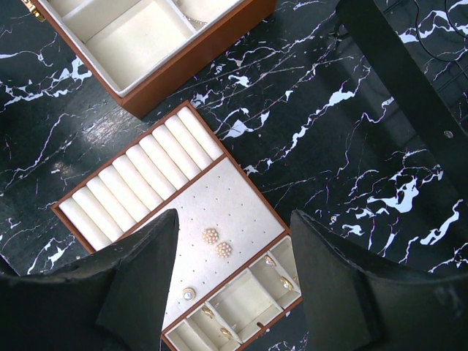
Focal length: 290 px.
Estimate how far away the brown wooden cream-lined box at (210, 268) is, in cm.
26.8
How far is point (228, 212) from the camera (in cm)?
26.3
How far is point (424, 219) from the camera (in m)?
0.30
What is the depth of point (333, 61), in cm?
29.1
